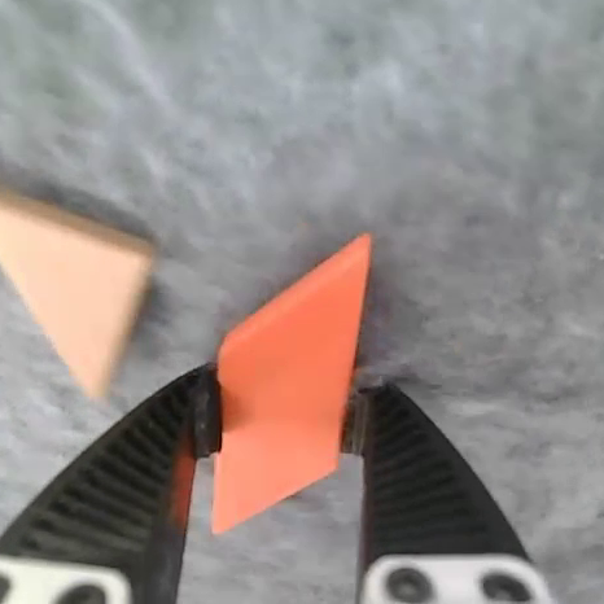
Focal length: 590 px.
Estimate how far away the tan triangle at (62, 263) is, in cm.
10.7
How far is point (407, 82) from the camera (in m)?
0.099
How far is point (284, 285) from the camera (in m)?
0.117
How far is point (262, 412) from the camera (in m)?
0.117
